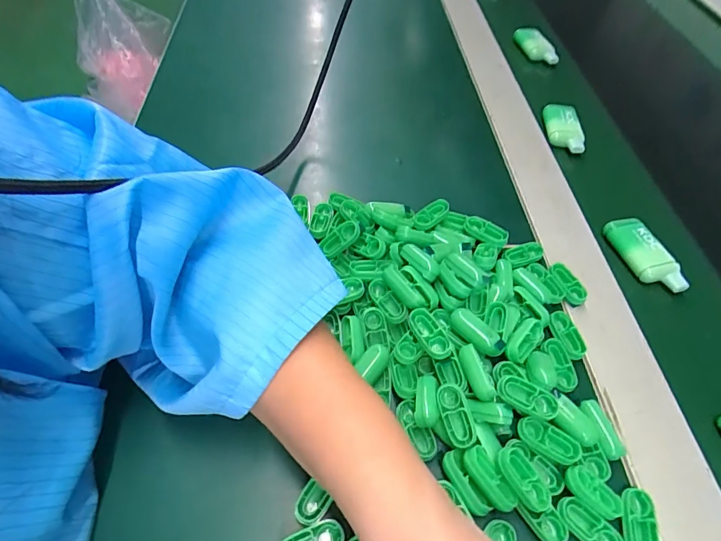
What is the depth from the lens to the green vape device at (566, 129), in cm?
44.7
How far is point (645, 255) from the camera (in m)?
0.339
